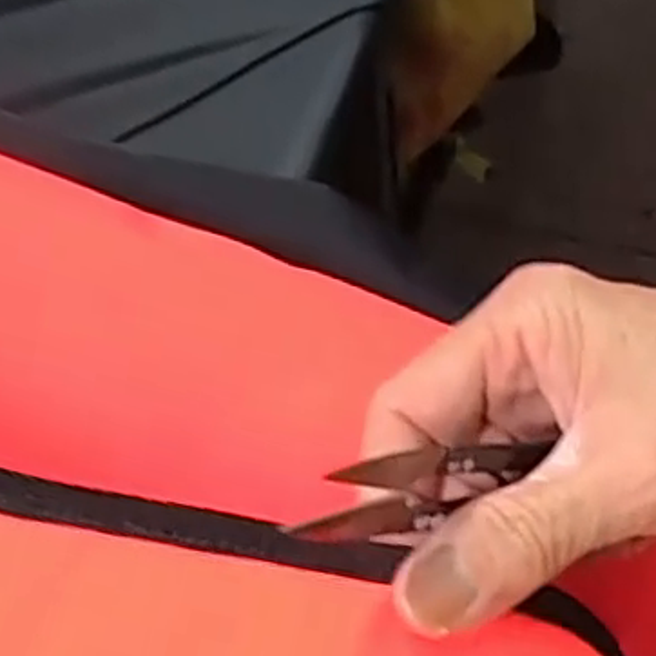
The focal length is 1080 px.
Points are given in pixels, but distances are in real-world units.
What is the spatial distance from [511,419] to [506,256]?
1.01 m

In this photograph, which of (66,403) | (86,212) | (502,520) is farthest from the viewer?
(86,212)

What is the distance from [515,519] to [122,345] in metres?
0.14

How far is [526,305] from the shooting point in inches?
9.59

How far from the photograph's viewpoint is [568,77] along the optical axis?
1.37 m

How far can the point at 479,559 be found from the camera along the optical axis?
0.22m

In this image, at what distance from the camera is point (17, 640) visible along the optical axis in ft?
0.74

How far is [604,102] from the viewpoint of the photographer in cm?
137.2

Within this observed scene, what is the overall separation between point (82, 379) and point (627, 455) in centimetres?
15.3

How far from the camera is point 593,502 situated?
22.0cm

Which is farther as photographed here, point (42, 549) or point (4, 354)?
point (4, 354)

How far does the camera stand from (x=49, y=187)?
0.34 metres

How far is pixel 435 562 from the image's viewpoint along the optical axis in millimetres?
222

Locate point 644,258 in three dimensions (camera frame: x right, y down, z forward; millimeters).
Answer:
(374, -83, 1248)

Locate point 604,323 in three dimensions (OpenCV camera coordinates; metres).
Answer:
(0.062, -0.001, 0.237)

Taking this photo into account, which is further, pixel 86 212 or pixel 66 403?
pixel 86 212

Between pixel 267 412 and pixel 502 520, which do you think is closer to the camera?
pixel 502 520

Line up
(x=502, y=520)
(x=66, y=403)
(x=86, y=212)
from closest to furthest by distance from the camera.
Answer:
(x=502, y=520), (x=66, y=403), (x=86, y=212)

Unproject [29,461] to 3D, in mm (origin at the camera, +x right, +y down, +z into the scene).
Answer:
(-76, 34, 294)

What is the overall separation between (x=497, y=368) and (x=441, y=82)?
1.986 ft

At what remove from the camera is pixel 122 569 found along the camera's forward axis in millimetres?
230

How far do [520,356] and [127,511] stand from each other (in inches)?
3.59

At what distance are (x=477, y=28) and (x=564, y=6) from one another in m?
0.66
